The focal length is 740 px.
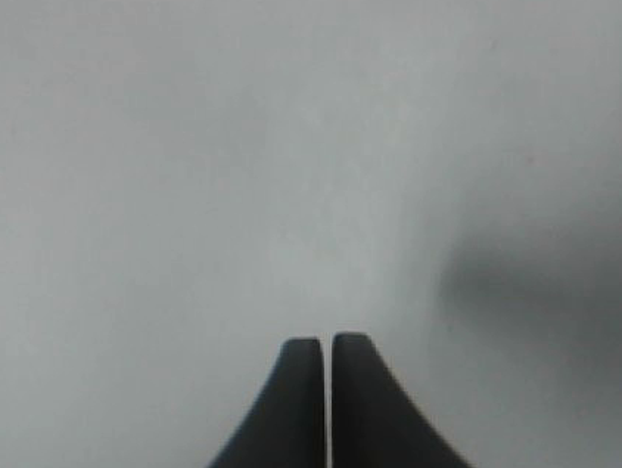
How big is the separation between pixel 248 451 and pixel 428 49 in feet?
0.314

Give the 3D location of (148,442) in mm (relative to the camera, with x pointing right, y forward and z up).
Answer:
(-43, 200, -55)

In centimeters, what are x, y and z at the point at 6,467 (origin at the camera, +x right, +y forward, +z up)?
(-8.9, 22.2, -6.8)

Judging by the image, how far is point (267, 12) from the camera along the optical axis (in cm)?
16.0

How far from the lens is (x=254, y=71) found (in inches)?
6.46

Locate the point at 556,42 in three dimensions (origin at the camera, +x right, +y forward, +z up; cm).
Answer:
(4.7, 14.0, 3.7)

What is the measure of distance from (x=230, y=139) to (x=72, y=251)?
0.056 m

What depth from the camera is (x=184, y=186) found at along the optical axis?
177 millimetres

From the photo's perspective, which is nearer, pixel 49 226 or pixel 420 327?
pixel 420 327

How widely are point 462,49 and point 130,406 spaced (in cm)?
12.5

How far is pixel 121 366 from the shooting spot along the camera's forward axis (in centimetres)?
19.6

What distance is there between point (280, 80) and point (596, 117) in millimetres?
66

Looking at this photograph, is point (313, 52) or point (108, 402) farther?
point (108, 402)

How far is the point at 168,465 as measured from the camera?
20.0 centimetres

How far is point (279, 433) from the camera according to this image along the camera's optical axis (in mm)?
87

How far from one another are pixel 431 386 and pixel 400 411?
0.243ft

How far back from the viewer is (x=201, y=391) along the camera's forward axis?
189mm

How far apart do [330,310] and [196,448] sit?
5.6cm

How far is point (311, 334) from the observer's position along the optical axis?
0.570ft

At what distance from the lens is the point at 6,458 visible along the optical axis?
0.222m

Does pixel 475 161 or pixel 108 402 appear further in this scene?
pixel 108 402
